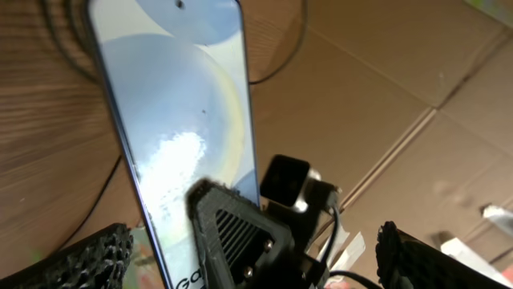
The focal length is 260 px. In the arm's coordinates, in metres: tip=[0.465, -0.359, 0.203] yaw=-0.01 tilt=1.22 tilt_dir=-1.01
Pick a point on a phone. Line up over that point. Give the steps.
Phone: at (170, 48)
Where the gripper would land: (132, 147)
Offset right in the image ≈ 0.040 m
Offset up in the image ≈ 0.004 m
Image right, in the arm's axes = (cos(yaw), sin(yaw)) = (cos(-0.01), sin(-0.01)) = (1.000, -0.010)
Image up, in the arm's axes = (-sin(yaw), cos(yaw)) = (0.010, 1.000)
Move = offset right · image right + offset up · image up = 0.040 · (1.000, -0.010) + 0.004 · (0.010, 1.000) = (0.040, 0.004) m
New position = tip + move = (0.465, -0.359) + (0.040, 0.004) = (0.505, -0.355) m
Distance to move = √(0.040² + 0.004²) = 0.040 m
Lined up before moving (within 0.02 m)? 0.040 ≥ 0.02, so no
